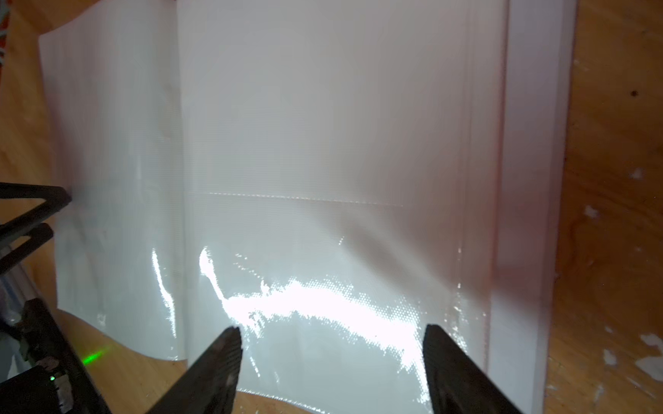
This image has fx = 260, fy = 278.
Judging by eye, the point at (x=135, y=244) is 19.1cm from the camera.
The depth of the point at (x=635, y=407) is 10.1cm.
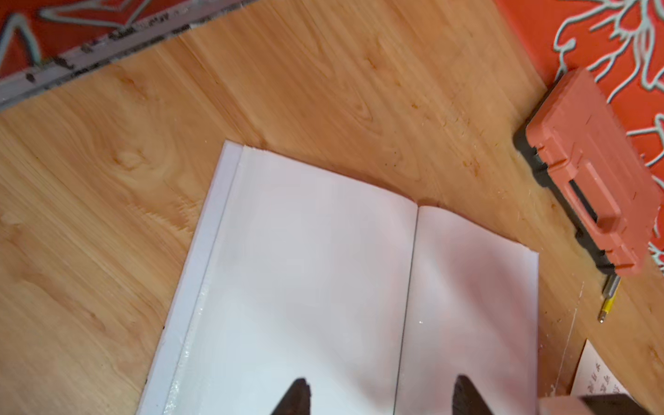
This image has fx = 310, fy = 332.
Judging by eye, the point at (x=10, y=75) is 26.8cm from the camera.
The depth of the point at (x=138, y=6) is 29.1cm.
